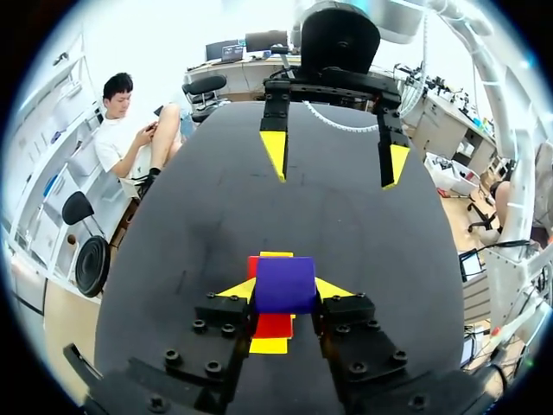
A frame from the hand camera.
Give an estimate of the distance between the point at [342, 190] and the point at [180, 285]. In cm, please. 32.3 cm
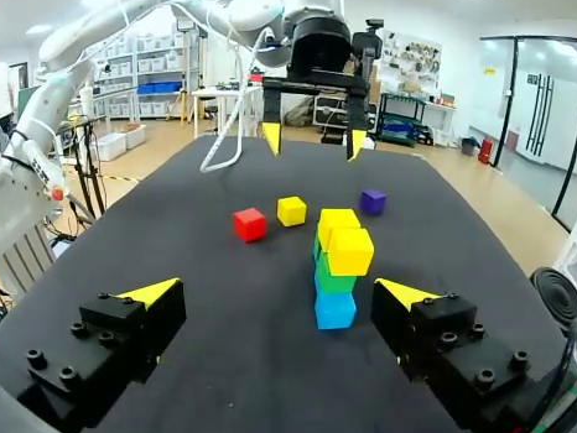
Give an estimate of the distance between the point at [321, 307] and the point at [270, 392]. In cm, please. 9.1 cm
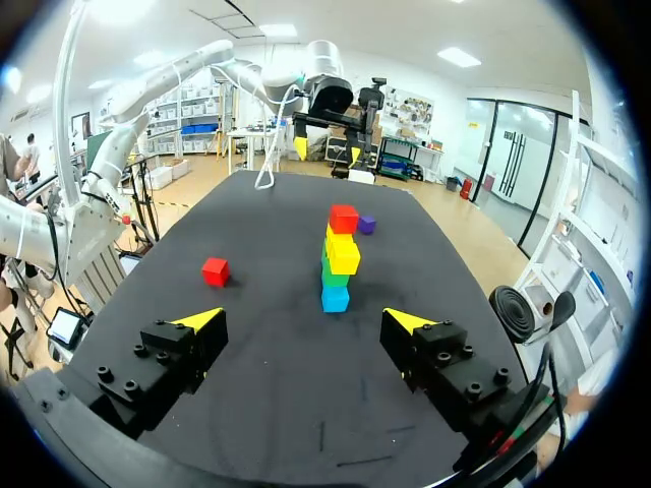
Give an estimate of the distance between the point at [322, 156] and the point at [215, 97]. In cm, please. 263.7 cm
